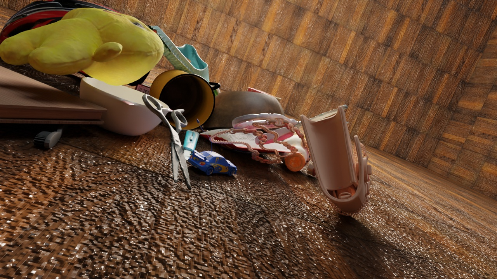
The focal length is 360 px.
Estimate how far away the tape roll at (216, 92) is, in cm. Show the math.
Opposite edges: (211, 81), (206, 122)
Actual size across the view ≈ 8.7 cm
Size in pixels = √((211 - 206)² + (122 - 81)²) = 41 px
Depth = focal length · actual size / size in pixels = 360 · 8.7 / 41 = 76.4 cm
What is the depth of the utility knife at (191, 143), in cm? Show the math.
Opposite edges: (193, 131), (186, 159)
Actual size across the view ≈ 4.3 cm
Size in pixels = √((193 - 186)² + (159 - 131)²) = 29 px
Depth = focal length · actual size / size in pixels = 360 · 4.3 / 29 = 53.4 cm
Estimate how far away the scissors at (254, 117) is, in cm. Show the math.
Opposite edges: (233, 120), (347, 109)
Actual size across the view ≈ 15.3 cm
Size in pixels = √((347 - 233)² + (120 - 109)²) = 115 px
Depth = focal length · actual size / size in pixels = 360 · 15.3 / 115 = 47.9 cm
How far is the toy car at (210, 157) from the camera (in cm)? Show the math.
Opposite edges: (185, 133), (233, 175)
Actual size across the view ≈ 7.9 cm
Size in pixels = √((233 - 185)² + (175 - 133)²) = 64 px
Depth = focal length · actual size / size in pixels = 360 · 7.9 / 64 = 44.4 cm
